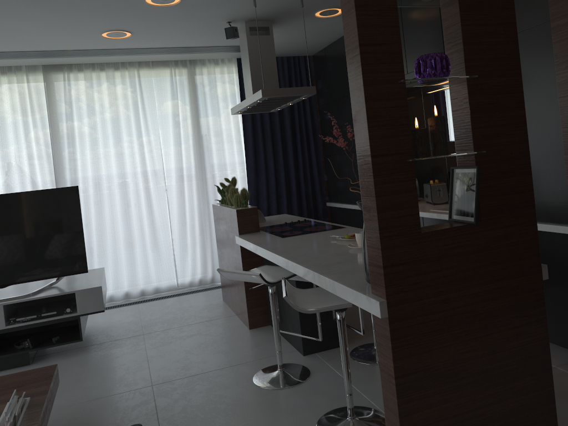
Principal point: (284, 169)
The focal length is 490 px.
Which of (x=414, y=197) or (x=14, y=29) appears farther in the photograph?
(x=14, y=29)

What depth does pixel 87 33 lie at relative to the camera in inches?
162

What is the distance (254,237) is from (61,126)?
8.93ft

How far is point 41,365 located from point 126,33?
8.93 feet

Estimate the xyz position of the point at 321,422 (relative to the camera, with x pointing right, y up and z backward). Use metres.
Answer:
(0.18, -1.24, -2.40)

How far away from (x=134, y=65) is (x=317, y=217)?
276cm

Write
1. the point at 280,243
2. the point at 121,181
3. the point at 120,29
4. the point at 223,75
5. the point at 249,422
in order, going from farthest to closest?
the point at 223,75 → the point at 121,181 → the point at 120,29 → the point at 280,243 → the point at 249,422

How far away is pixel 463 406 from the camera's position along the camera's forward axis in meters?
1.86

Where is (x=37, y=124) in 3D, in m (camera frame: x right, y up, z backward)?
(-2.55, 0.46, -5.07)

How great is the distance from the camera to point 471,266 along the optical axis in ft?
6.19

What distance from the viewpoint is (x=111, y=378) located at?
3246mm

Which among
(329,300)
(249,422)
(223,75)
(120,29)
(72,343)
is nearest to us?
(329,300)

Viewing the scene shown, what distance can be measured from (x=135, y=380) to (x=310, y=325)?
1187 millimetres

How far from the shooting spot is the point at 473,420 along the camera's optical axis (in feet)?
6.14

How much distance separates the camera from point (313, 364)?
3.11m

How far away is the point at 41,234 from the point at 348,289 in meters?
2.83

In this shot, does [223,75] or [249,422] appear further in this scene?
[223,75]

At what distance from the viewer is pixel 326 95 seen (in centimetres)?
566

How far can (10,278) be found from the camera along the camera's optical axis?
148 inches

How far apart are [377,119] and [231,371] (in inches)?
83.4

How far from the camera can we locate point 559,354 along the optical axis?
2.87 meters

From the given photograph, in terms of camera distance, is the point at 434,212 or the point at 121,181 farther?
the point at 121,181

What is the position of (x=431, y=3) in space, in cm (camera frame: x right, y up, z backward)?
(59, 67, -197)
